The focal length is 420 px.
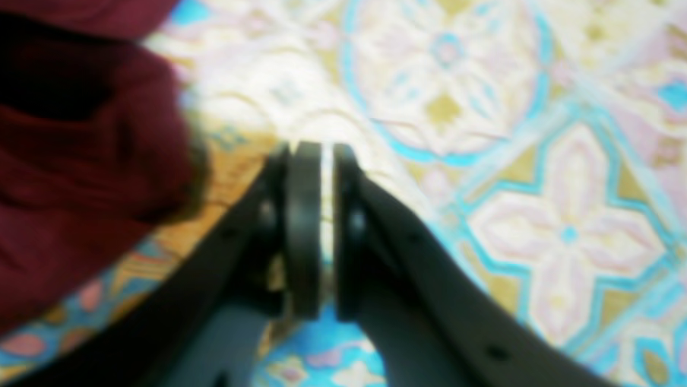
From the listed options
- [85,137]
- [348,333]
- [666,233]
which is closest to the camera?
[85,137]

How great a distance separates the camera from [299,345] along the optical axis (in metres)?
0.159

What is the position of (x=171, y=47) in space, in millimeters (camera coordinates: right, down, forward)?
(-65, -55, 152)

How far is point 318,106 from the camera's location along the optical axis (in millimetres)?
161

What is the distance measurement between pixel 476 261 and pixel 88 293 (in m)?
0.149

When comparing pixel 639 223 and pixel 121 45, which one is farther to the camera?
pixel 639 223

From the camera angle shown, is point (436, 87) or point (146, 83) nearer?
point (146, 83)

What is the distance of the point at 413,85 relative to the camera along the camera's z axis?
0.550ft

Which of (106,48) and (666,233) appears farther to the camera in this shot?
(666,233)

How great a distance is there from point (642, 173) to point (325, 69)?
0.463ft

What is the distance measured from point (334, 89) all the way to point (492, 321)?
0.118m

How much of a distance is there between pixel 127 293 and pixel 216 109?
76mm

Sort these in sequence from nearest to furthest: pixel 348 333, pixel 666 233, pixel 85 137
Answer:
pixel 85 137
pixel 348 333
pixel 666 233

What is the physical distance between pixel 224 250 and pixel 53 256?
0.102 m

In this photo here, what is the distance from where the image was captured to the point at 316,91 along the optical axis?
16.1cm

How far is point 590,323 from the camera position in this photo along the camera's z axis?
0.179 metres

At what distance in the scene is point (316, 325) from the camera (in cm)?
16.0

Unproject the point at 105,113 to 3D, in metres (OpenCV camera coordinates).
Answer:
(-0.079, -0.026, 0.132)

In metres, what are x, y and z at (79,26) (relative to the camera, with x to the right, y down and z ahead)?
(-0.092, -0.058, 0.139)

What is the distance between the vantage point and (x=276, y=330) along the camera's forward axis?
0.517 ft

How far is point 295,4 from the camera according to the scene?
0.525 ft

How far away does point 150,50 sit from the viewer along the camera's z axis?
0.148 meters

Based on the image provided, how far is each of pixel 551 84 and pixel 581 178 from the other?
0.135 feet
